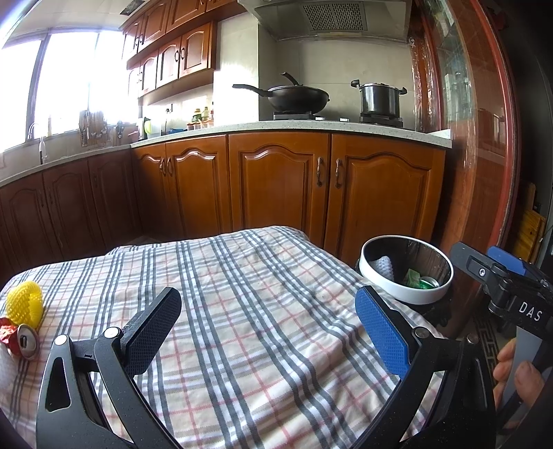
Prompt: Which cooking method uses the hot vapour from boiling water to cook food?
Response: Steaming

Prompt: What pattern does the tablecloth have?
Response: The tablecloth has a plaid pattern of crossing stripes.

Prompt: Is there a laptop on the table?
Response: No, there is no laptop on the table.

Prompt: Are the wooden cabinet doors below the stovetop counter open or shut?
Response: Shut

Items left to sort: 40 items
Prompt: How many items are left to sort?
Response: 40 items

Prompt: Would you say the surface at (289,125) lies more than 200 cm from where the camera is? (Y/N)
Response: N.

